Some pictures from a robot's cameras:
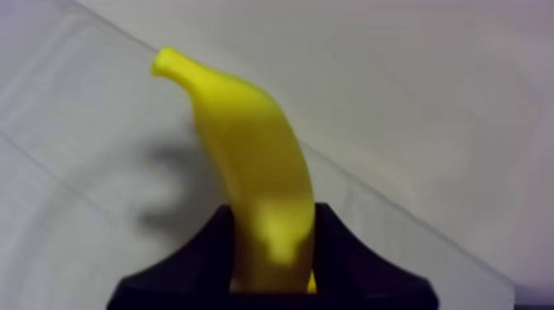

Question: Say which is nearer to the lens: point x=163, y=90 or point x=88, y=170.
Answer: Point x=88, y=170.

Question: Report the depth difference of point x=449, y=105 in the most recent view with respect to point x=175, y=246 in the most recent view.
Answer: -0.052 metres.

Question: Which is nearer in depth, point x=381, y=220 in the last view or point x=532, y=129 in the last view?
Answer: Point x=532, y=129 in the last view.

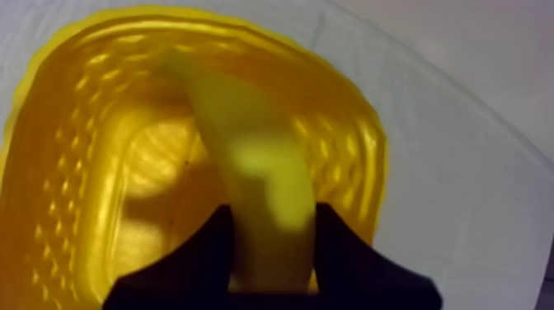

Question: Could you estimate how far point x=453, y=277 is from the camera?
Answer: 0.302 metres.

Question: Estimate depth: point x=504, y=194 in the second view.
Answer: 0.337 metres.

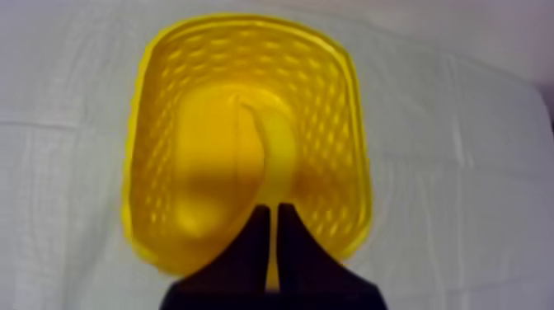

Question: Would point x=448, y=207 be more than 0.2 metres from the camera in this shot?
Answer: Yes.

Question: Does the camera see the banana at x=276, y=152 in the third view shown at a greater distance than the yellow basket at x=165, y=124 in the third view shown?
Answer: Yes.

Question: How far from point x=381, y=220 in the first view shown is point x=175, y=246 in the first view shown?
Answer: 0.271 metres.

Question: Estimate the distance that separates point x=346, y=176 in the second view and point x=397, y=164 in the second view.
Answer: 0.126 metres.

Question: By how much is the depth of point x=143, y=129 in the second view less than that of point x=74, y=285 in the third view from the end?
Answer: 0.073 metres.

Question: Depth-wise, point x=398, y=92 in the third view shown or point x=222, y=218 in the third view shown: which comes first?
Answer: Point x=222, y=218 in the third view shown.

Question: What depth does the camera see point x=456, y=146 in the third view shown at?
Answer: 0.394 metres.

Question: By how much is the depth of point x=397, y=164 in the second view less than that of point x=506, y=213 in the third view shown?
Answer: 0.108 metres.

